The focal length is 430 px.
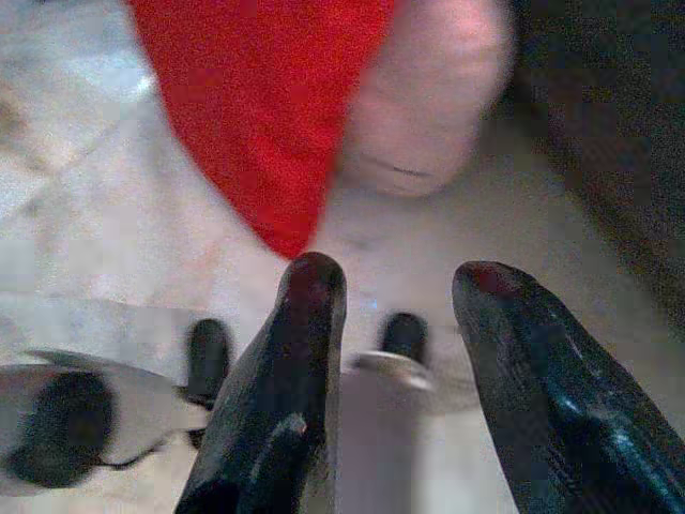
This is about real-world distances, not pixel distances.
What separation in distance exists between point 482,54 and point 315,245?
374mm

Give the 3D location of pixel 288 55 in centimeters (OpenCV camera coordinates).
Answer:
(-4.2, -14.5, 31.9)

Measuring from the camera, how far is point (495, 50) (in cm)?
32.2

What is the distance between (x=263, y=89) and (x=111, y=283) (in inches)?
19.48

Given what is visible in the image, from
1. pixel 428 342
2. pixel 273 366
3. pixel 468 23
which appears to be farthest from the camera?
pixel 428 342

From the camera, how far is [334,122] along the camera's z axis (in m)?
0.37

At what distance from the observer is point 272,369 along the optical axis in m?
0.06

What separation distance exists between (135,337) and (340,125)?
50.3 cm

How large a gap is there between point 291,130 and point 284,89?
0.04m

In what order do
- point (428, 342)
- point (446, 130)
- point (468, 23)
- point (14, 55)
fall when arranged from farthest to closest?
point (14, 55) → point (428, 342) → point (446, 130) → point (468, 23)

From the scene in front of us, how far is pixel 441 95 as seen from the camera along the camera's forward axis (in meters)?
0.36

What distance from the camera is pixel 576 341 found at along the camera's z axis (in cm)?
6.5

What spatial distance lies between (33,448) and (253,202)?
0.31 meters

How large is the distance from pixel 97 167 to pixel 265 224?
0.37m

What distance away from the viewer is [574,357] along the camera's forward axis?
0.207 feet

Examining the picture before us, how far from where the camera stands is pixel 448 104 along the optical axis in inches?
14.57

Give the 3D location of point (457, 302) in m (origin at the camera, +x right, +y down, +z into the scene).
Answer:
(0.027, 0.012, 0.105)

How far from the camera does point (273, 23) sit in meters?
0.31

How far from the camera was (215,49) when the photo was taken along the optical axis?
366mm

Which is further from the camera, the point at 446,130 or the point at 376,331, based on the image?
the point at 376,331

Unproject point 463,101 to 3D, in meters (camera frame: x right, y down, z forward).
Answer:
(0.101, -0.127, 0.366)

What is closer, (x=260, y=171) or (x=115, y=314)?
(x=260, y=171)

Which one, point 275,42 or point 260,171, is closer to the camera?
point 275,42
